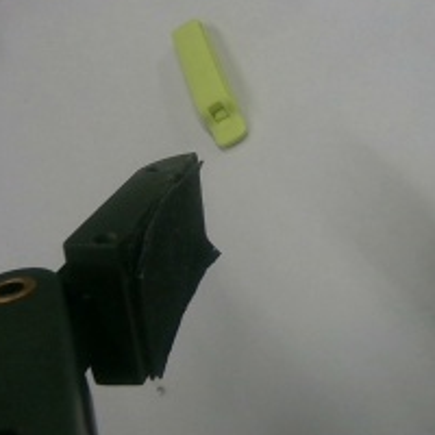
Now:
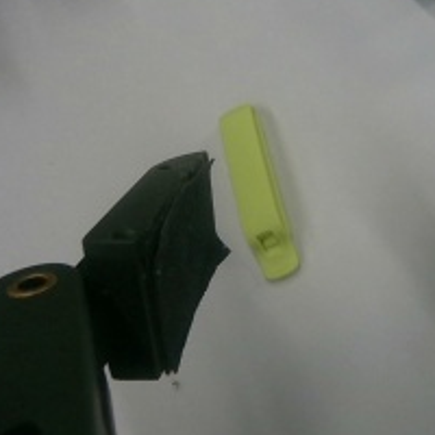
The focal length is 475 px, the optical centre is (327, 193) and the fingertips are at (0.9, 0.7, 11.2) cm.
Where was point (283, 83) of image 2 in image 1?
[226, 5]
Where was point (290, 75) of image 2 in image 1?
out of view
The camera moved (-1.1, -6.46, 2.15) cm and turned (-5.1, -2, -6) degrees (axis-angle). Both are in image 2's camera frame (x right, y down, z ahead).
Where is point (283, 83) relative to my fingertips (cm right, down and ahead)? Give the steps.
Match in image 1: (226, 5)
Lens distortion: small
Corrected for the turn = (226, 5) rotated by (5.1, 2, 6) degrees = (262, -54)
Shift in y = -54 - 83 = -137 px
Pixels from centre = -54 - 193 = -247 px
Depth = (focal length * move down - pixels from centre * move ahead) / shift = (475 * (-6.46) - (-247) * 2.15) / (-137) = (-3068.5 - (-531.05)) / (-137) = -2537.45 / (-137) = 18.5 cm
Right of the camera = (x - centre x) * depth / focal length = (283 - 327) * 18.5 / 475 = -1.7 cm
Down from the camera = (y - centre y) * depth / focal length = (83 - 193) * 18.5 / 475 = -4.3 cm
From the fingertips = (right, down, depth) - fingertips = (-1.7, -4.3, 18.5) - (0.9, 0.7, 11.2) = (-2.6, -5.0, 7.3) cm
Would the fingertips close on that exact spot? no
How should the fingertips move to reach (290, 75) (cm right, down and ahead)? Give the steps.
Match in image 1: out of view, so can't triangulate
Estimated depth: about 18.4 cm
Right of the camera = (x - centre x) * depth / focal length = (290 - 327) * 18.4 / 475 = -1.4 cm
Down from the camera = (y - centre y) * depth / focal length = (75 - 193) * 18.4 / 475 = -4.6 cm
From the fingertips = (right, down, depth) - fingertips = (-1.4, -4.6, 18.4) - (0.9, 0.7, 11.2) = (-2.3, -5.3, 7.2) cm
Would the fingertips close on that exact spot? no
